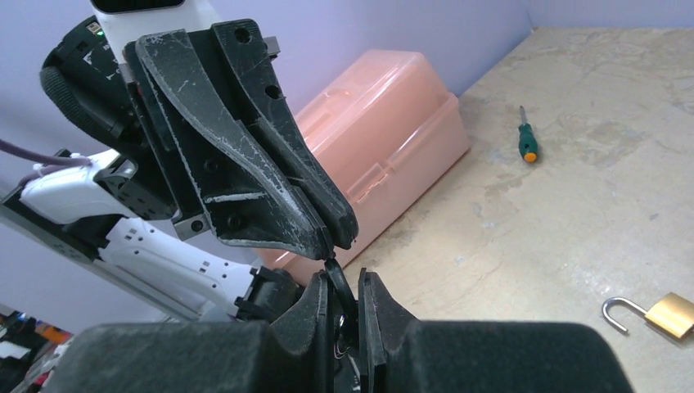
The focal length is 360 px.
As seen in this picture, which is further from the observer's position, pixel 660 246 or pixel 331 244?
pixel 660 246

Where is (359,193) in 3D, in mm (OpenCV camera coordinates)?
(10, -12, 574)

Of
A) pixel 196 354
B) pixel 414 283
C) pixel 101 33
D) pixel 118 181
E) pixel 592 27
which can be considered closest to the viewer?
pixel 196 354

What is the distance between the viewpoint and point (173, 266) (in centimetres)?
47.3

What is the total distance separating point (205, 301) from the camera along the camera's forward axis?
0.729 meters

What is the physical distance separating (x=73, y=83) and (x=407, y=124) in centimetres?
44.6

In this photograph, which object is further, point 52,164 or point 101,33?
point 52,164

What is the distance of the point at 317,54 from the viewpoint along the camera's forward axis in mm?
681

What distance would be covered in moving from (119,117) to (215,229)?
118 mm

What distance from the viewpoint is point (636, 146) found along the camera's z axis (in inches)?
18.67

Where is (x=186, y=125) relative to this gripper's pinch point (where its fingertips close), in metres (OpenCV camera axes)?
(-0.076, -0.061, 0.017)

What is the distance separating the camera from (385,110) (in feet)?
1.800

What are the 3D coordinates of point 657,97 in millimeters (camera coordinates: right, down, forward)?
(437, -150, 505)

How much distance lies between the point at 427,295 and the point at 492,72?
546mm

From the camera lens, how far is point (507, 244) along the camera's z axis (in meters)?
0.491

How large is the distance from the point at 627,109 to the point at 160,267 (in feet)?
2.298

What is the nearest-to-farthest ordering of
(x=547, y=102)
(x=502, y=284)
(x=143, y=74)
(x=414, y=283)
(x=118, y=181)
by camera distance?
(x=143, y=74) → (x=118, y=181) → (x=502, y=284) → (x=414, y=283) → (x=547, y=102)

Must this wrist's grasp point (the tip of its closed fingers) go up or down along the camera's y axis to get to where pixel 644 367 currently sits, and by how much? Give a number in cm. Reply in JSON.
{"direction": "down", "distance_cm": 12.8}

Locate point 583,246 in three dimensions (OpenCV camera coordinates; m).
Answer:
(0.281, 0.055, 0.429)

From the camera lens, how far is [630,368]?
0.332 m

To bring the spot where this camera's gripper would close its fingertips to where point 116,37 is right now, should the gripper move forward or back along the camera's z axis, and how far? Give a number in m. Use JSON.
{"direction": "forward", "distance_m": 0.019}

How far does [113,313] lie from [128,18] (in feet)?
2.593

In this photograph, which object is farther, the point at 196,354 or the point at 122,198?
the point at 122,198

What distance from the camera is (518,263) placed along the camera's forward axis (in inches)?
18.29

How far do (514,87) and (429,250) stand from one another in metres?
0.395

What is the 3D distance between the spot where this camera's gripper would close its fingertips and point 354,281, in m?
0.033

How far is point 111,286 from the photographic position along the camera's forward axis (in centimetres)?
73.3
